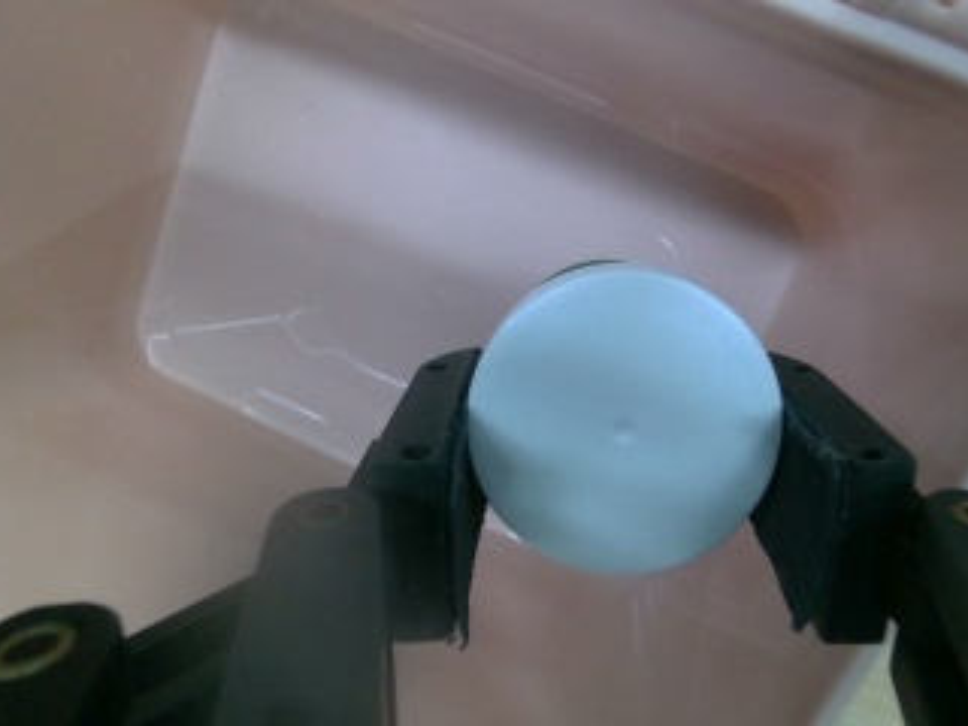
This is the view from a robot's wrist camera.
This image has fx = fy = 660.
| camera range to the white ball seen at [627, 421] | 86 mm |
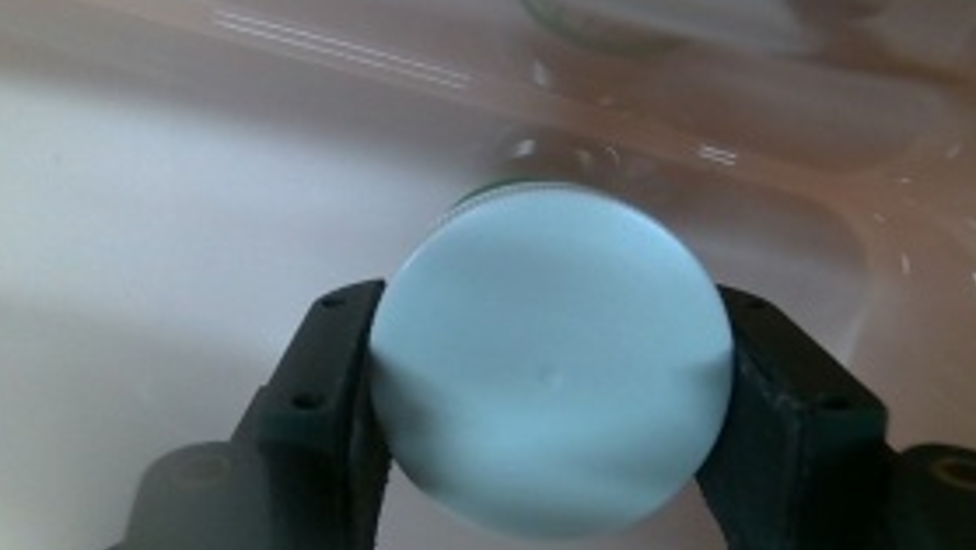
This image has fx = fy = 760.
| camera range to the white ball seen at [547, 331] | 85 mm |
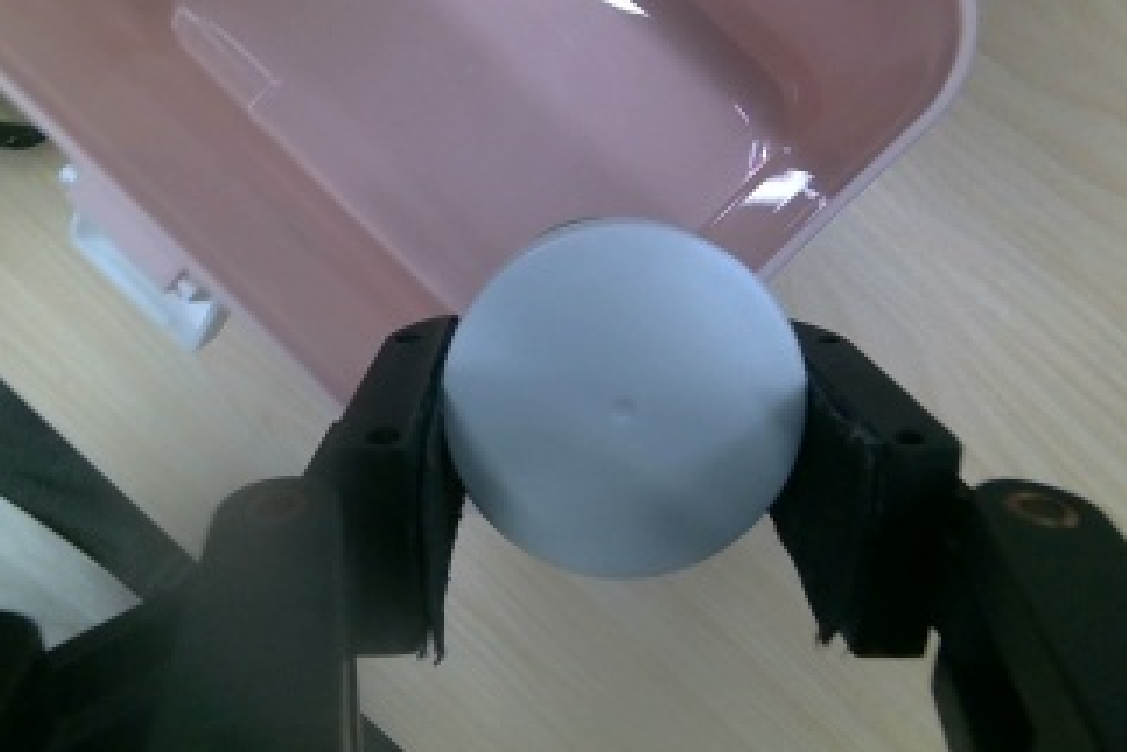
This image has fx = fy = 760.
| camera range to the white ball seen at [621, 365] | 85 mm |
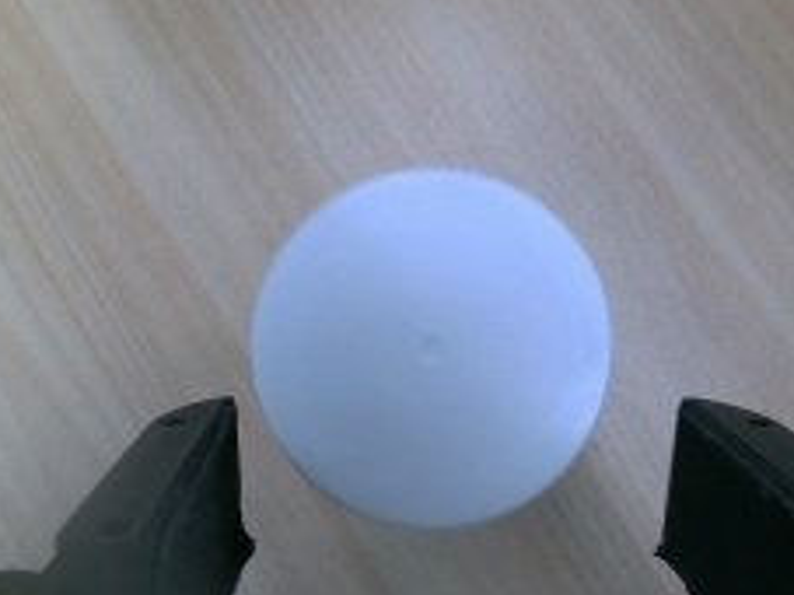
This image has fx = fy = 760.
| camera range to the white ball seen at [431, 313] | 85 mm |
